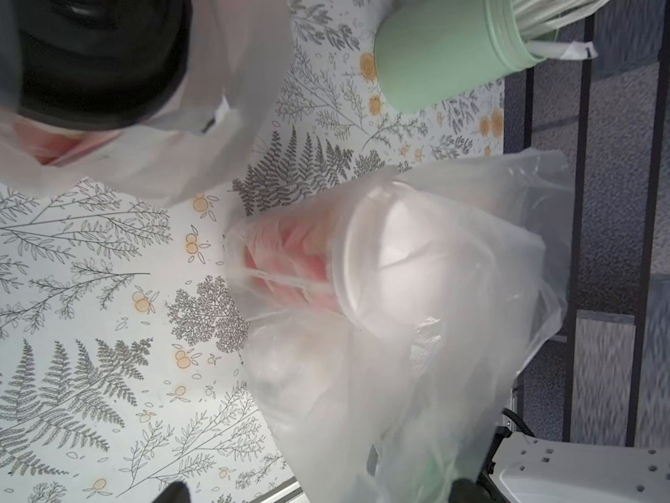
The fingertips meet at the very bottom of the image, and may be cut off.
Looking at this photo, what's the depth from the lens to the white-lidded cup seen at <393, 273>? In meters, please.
Approx. 0.182 m.
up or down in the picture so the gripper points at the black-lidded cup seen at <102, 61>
Up.
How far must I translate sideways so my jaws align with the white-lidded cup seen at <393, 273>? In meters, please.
Right by 0.041 m.
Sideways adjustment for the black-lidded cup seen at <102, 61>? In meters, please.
Left by 0.066 m.
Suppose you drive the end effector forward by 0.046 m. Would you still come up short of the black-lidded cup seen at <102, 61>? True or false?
True.
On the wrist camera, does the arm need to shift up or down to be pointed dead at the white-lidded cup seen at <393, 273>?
Up.
